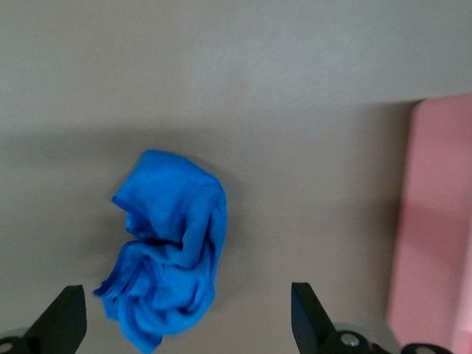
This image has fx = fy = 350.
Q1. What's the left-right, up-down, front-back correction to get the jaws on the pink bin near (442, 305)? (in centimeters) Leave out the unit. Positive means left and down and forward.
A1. -17.8, 5.2, 7.8

